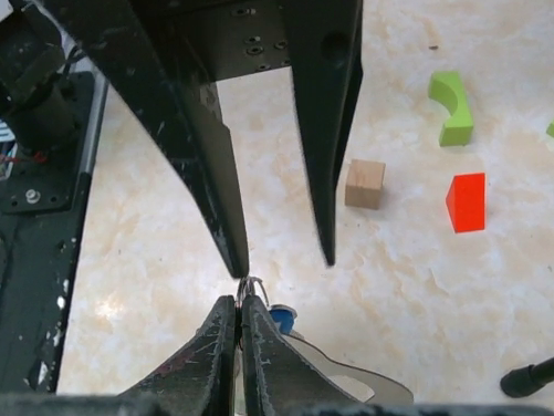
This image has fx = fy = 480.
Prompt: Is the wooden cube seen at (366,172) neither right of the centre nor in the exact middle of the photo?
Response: No

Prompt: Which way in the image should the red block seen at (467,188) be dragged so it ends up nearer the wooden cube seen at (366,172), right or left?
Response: Left

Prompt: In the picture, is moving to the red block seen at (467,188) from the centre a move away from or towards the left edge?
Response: Away from

